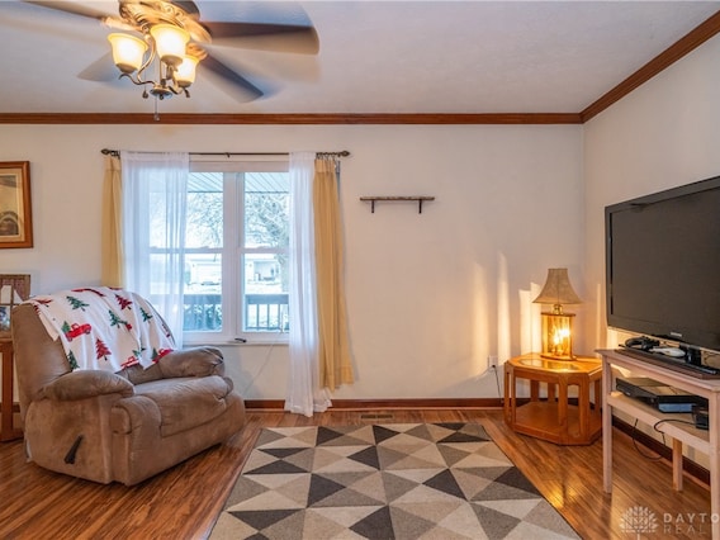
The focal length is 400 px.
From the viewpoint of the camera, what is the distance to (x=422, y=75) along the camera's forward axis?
9.01 feet

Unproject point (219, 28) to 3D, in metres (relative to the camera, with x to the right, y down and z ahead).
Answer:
(-0.63, -1.09, 1.80)

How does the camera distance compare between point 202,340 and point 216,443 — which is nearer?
point 216,443

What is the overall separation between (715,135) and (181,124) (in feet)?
12.2

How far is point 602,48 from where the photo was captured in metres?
2.45

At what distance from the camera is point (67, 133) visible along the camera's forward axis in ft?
11.2

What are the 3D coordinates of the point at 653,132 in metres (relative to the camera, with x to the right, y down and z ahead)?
(1.94, -0.91, 2.68)

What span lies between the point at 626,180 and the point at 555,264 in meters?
0.86

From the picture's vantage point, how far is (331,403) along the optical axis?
343 cm

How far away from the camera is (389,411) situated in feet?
11.2

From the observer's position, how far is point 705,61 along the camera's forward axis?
2270 millimetres

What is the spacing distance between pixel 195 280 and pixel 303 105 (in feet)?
5.70

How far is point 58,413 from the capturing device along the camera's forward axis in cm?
228

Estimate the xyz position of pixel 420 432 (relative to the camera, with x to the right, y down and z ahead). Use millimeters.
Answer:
(441, 1199, 2957)

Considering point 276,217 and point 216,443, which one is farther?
point 276,217

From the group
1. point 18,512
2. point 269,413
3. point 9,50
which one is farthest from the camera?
point 269,413

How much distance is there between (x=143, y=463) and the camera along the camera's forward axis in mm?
2191

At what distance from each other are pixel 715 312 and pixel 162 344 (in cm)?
330

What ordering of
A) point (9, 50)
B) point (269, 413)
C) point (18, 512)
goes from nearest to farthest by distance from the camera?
point (18, 512) < point (9, 50) < point (269, 413)

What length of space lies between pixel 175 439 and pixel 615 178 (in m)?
3.56

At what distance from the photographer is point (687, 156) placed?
7.86ft

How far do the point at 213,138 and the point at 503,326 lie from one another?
300 centimetres

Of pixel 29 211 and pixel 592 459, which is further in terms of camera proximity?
pixel 29 211
